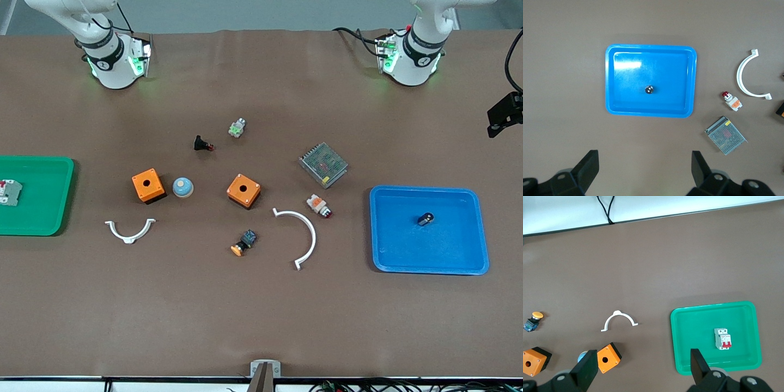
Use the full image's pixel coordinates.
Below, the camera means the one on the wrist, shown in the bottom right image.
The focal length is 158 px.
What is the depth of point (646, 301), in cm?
65.7
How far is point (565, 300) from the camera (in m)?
0.671
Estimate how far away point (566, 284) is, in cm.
67.3
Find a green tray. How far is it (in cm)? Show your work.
Pixel: (686, 359)
Opposite edges: (672, 343), (758, 334)
Apparent span = √((758 - 672)² + (343 - 334)²) = 86 px
True span ≈ 33.6 cm
Distance from the camera = focal length × true span / apparent span = 158 × 33.6 / 86 = 61.7 cm
